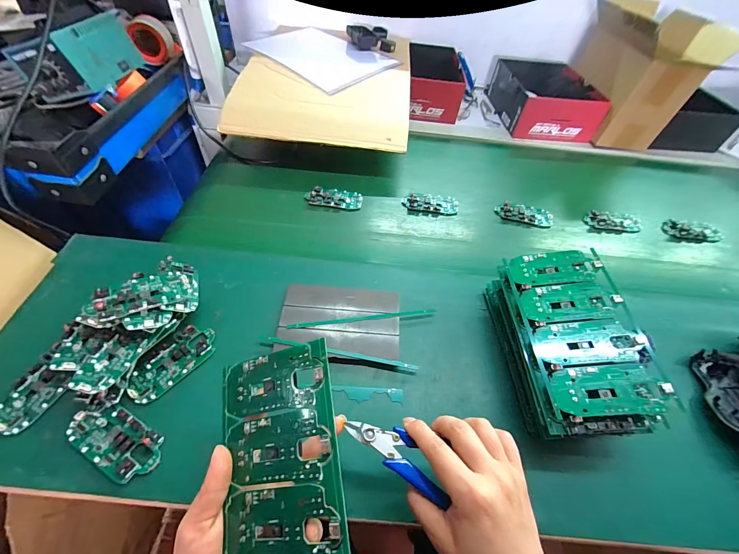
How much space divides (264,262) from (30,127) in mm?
497

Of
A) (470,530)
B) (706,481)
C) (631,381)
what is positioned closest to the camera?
(470,530)

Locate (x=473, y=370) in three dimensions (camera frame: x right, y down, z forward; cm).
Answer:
(12.5, 11.2, 38.7)

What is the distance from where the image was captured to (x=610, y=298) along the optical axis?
0.36 metres

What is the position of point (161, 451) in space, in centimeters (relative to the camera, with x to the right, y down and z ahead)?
(-20.4, 17.1, 31.6)

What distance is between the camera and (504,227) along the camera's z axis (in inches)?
21.79

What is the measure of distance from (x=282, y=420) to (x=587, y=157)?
834mm

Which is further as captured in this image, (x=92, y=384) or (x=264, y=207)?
(x=264, y=207)

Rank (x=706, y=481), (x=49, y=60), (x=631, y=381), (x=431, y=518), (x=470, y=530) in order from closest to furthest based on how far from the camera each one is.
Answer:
(x=470, y=530) → (x=431, y=518) → (x=631, y=381) → (x=706, y=481) → (x=49, y=60)

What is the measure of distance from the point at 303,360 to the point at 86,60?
25.26 inches

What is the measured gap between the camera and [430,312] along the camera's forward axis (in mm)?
422

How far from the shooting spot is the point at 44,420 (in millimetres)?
326

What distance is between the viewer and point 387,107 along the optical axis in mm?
607

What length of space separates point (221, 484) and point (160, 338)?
0.649 ft

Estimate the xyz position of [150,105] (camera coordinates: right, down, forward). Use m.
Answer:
(-0.409, -0.320, 0.602)

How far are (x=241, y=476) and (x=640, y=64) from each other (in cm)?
89.3

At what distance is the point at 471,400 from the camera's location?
36.7 centimetres

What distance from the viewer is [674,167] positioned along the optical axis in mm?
728

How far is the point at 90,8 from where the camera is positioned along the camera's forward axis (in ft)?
1.83

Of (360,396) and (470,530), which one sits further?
(360,396)

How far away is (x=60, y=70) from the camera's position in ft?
1.69

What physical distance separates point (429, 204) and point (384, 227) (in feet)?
0.32

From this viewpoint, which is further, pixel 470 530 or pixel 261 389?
pixel 261 389
